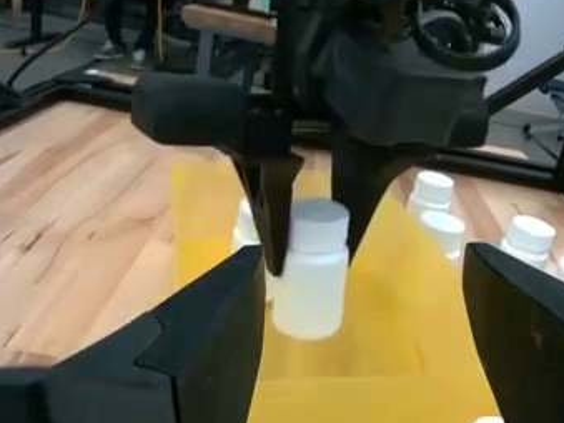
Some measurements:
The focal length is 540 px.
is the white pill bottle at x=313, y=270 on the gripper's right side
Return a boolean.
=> false
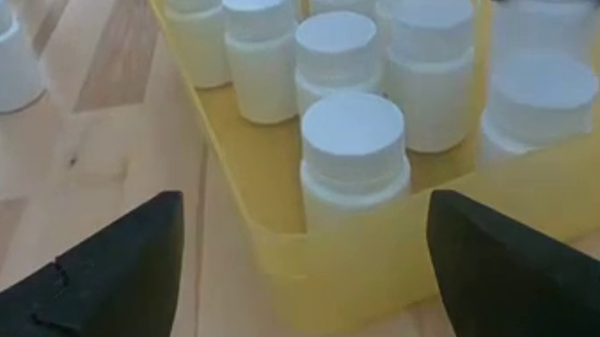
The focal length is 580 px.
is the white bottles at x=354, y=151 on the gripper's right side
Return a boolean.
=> true
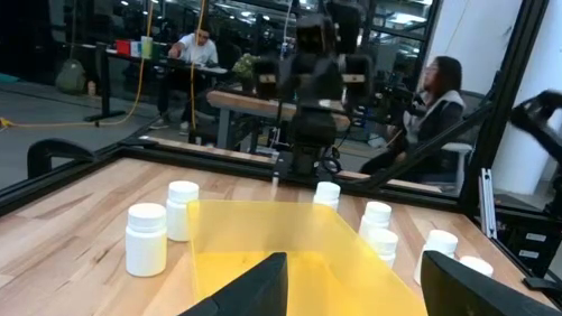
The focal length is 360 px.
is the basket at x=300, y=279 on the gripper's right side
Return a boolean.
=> false
